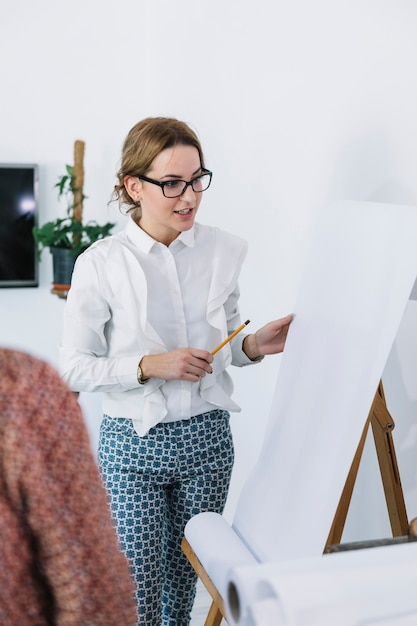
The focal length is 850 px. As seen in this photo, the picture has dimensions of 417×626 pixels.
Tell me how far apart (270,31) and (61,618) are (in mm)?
1873

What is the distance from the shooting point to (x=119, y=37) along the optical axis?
361cm

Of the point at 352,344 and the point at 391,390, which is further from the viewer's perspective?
the point at 391,390

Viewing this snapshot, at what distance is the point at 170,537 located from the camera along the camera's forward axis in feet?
6.04

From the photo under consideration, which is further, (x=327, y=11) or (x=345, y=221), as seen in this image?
(x=327, y=11)

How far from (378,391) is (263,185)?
43.8 inches

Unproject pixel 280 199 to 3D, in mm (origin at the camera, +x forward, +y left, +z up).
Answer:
(2338, -199, 313)

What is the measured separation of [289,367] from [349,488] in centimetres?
23

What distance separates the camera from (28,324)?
369 cm

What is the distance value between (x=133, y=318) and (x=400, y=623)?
1014 mm

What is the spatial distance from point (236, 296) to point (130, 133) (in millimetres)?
422

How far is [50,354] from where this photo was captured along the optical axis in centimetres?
371

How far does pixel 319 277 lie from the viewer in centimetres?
147

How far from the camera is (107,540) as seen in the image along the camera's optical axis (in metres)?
0.80

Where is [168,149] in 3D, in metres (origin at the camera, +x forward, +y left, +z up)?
(1.68, 0.08, 0.32)

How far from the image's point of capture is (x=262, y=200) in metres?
2.47

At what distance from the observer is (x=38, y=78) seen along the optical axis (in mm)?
3529

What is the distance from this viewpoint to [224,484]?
5.94 ft

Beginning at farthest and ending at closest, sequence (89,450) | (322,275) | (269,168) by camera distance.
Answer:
1. (269,168)
2. (322,275)
3. (89,450)

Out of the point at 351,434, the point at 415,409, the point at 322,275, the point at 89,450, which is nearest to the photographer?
the point at 89,450

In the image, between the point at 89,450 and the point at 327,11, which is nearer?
the point at 89,450

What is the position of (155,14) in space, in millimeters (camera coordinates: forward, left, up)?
(3500, 219, 1233)

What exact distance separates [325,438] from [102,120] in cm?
261
